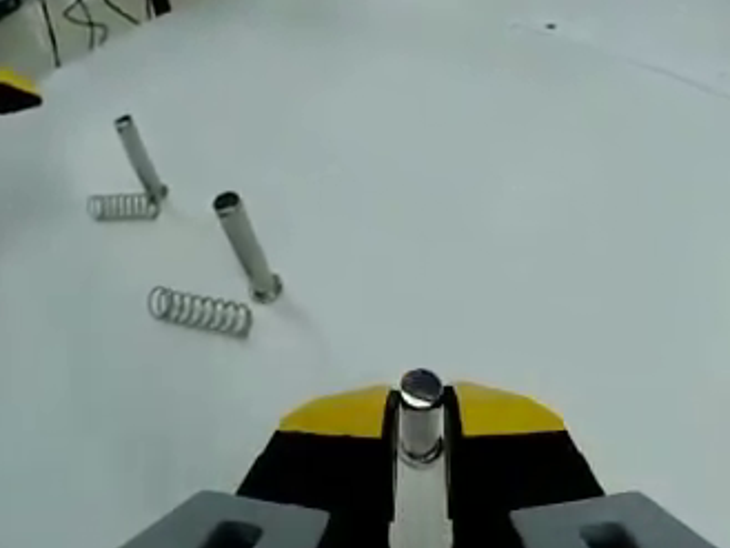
Identify whichever of point (x=171, y=69) and point (x=686, y=515) lies farther from the camera.
=> point (x=171, y=69)
How far would I have to move to get from point (x=515, y=196) to point (x=83, y=118) in a straight line, in cm? Leave out the unit.
=> 39.5
Please report the distance between the lens and point (x=693, y=32). [cm] Leave out the unit.
=> 36.1
